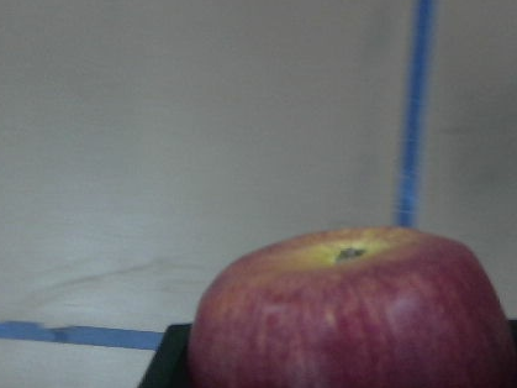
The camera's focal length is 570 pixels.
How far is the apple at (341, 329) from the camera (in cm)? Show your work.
Physical size ≈ 7.7 cm
Edges: (191, 329), (510, 329)
Size in the image = 510 − 191 = 319 px
Depth = focal length × physical size / size in the image = 570 × 7.7 / 319 = 13.8 cm
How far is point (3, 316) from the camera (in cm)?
31.1
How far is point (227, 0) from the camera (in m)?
0.299
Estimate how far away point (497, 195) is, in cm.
29.3
